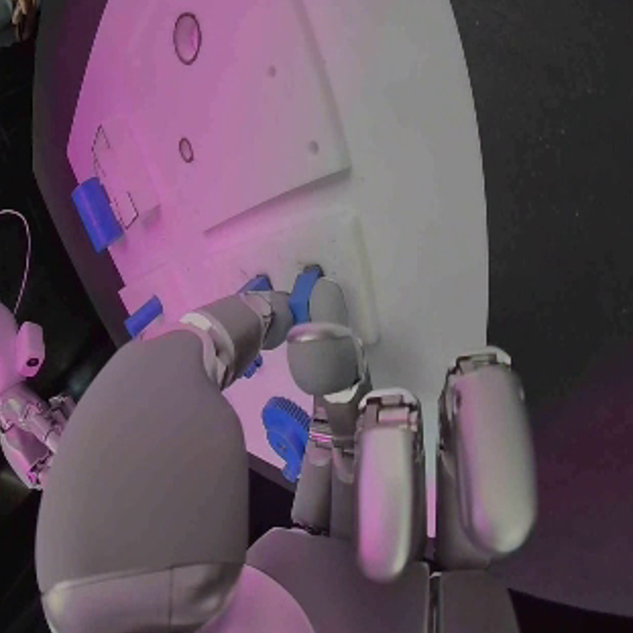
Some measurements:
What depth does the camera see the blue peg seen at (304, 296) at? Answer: 0.126 meters.
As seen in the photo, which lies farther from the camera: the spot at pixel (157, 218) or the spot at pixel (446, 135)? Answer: The spot at pixel (157, 218).
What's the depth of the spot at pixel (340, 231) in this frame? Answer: 0.122 meters.
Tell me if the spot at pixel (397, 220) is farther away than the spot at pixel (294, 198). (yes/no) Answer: No.
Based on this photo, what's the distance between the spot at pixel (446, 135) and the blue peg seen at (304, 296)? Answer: 0.080 meters.
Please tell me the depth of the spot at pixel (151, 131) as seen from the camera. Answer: 0.154 meters.
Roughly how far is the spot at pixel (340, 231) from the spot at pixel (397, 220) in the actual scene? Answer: 0.025 meters.
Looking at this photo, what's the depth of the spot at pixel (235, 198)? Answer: 0.143 meters.
